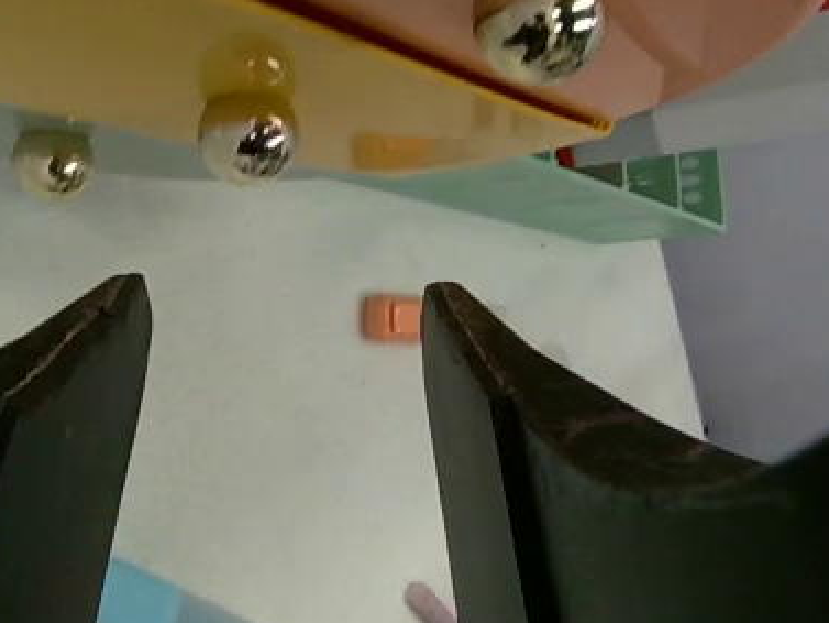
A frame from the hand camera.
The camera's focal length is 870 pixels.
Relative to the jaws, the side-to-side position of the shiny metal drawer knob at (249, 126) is 9 millimeters to the left.
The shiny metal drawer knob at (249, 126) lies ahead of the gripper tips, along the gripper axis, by 52 millimeters.
